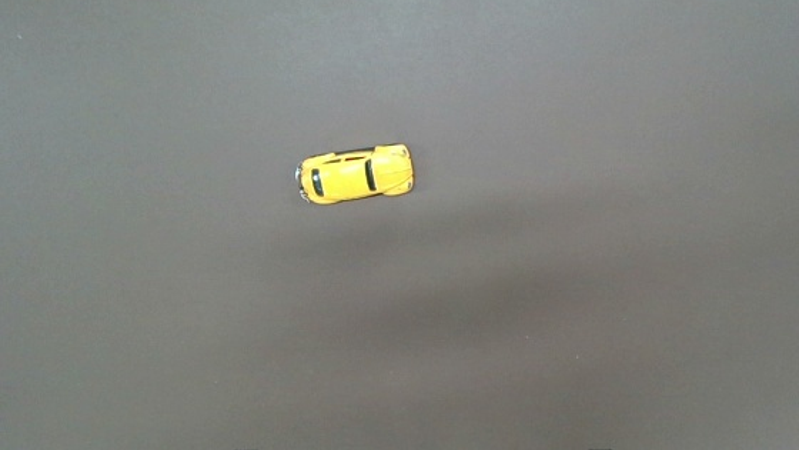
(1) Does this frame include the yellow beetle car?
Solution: yes
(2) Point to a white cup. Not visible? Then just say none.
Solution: none
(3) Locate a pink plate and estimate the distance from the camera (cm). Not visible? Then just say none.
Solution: none
